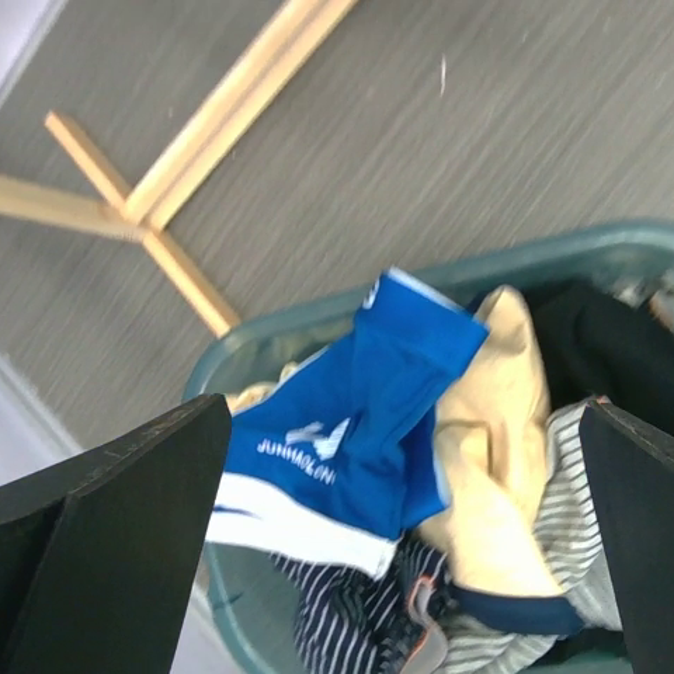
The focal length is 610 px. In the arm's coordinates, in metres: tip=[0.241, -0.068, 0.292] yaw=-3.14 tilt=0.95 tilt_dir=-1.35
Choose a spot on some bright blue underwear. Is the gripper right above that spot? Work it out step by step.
Bright blue underwear: pixel (378, 407)
Where the gripper would land: (505, 389)
Gap right in the picture: about -0.063 m
Gap up in the picture: about -0.009 m
Picture right, in the arm's axes = (cos(yaw), sin(yaw)) = (cos(-3.14), sin(-3.14)) = (-1.000, -0.002)
Picture up, in the arm's axes = (-sin(yaw), cos(yaw)) = (0.002, -1.000)
Move = gap right * picture right + gap up * picture up = -0.063 * (-1.000, -0.002) + (-0.009) * (0.002, -1.000) = (0.063, 0.009) m
New position = tip + move = (0.241, -0.068) + (0.063, 0.009) = (0.304, -0.059) m
Length of the move = sqrt(0.063^2 + 0.009^2) = 0.064 m
Lined up (within 0.02 m)? 0.064 >= 0.02, so no
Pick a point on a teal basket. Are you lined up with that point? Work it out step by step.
Teal basket: pixel (673, 260)
Where the gripper would land: (505, 389)
Gap right in the picture: about 0.086 m
Gap up in the picture: about 0.069 m
Picture right, in the arm's axes = (cos(yaw), sin(yaw)) = (cos(-3.14), sin(-3.14)) = (-1.000, -0.002)
Picture up, in the arm's axes = (-sin(yaw), cos(yaw)) = (0.002, -1.000)
Move = gap right * picture right + gap up * picture up = 0.086 * (-1.000, -0.002) + 0.069 * (0.002, -1.000) = (-0.086, -0.069) m
New position = tip + move = (0.241, -0.068) + (-0.086, -0.069) = (0.155, -0.137) m
Length of the move = sqrt((-0.086)^2 + (-0.069)^2) = 0.110 m
Lined up (within 0.02 m)? 0.110 >= 0.02, so no
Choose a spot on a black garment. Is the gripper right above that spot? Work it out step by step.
Black garment: pixel (638, 365)
Where the gripper would land: (505, 389)
Gap right in the picture: about 0.065 m
Gap up in the picture: about 0.012 m
Picture right, in the arm's axes = (cos(yaw), sin(yaw)) = (cos(-3.14), sin(-3.14)) = (-1.000, -0.002)
Picture up, in the arm's axes = (-sin(yaw), cos(yaw)) = (0.002, -1.000)
Move = gap right * picture right + gap up * picture up = 0.065 * (-1.000, -0.002) + 0.012 * (0.002, -1.000) = (-0.065, -0.012) m
New position = tip + move = (0.241, -0.068) + (-0.065, -0.012) = (0.176, -0.080) m
Length of the move = sqrt((-0.065)^2 + (-0.012)^2) = 0.066 m
Lined up (within 0.02 m)? 0.066 >= 0.02, so no
